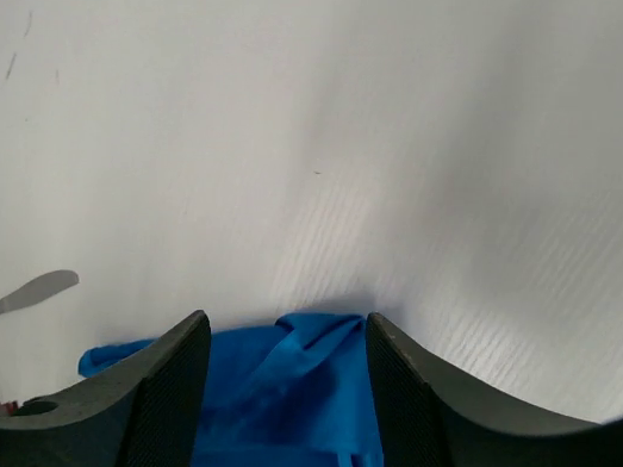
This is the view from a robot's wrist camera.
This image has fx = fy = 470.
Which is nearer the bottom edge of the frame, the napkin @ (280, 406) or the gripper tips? the napkin @ (280, 406)
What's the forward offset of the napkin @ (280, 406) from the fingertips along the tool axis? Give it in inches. 0.8 in
